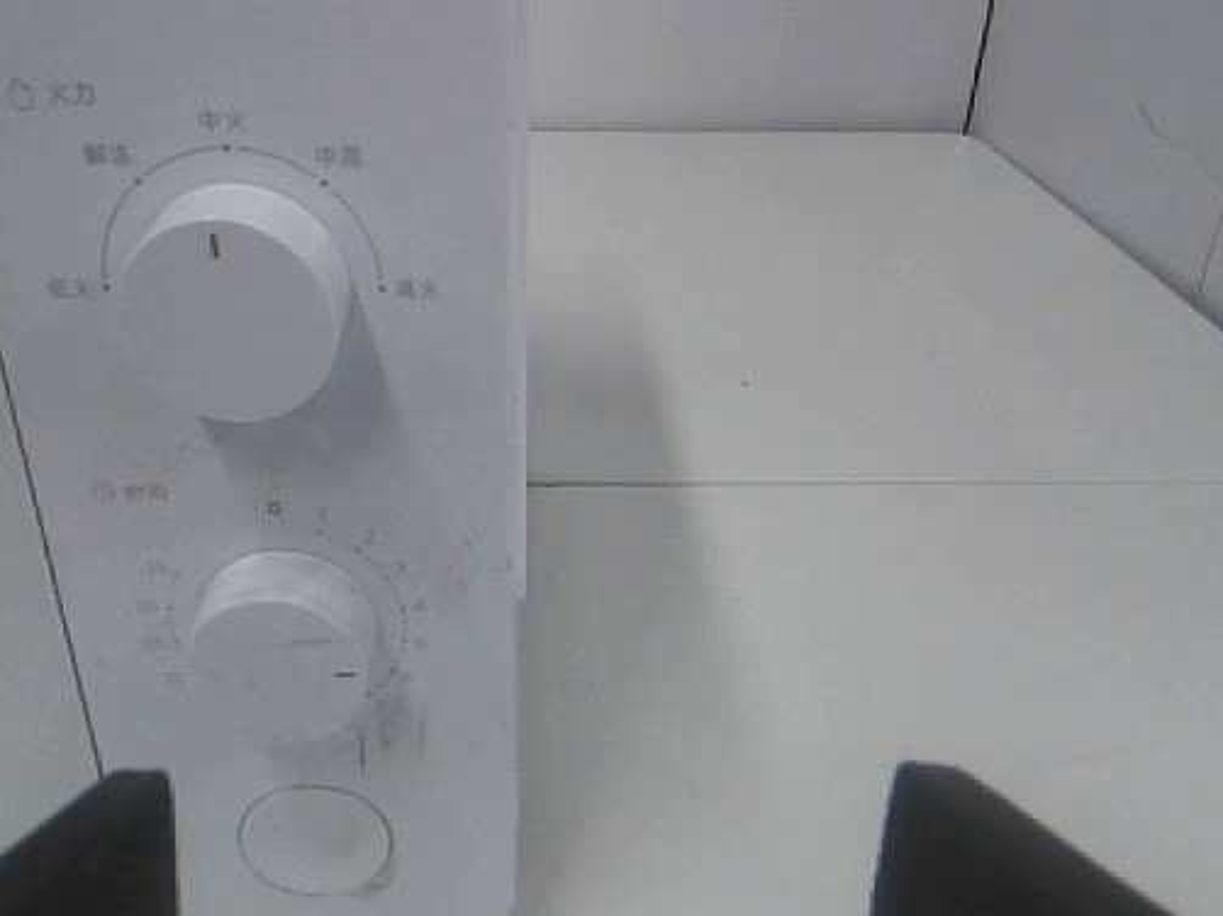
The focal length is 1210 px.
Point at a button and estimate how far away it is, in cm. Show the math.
Position in the image: (320, 841)
Edge pixels: (239, 840), (391, 840)
Apparent size = 391 - 239 = 152 px
Actual size: about 3.6 cm
Depth = focal length * actual size / apparent size = 1210 * 3.6 / 152 = 28.7 cm
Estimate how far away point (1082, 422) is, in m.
0.59
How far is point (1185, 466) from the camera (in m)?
0.56
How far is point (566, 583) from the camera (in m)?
0.47
